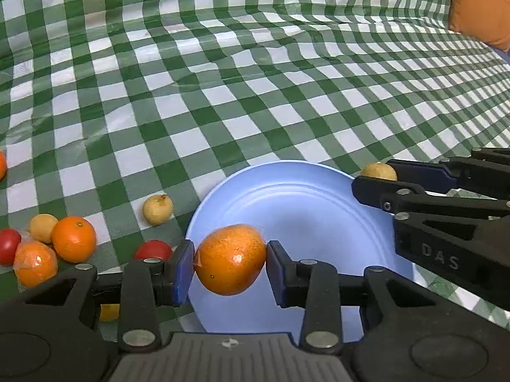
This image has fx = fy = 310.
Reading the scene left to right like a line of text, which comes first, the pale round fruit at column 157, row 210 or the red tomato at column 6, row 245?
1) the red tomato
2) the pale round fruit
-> 1
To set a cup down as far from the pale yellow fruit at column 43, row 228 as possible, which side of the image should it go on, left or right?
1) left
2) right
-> 2
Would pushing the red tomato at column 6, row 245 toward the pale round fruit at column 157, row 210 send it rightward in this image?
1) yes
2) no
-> 1
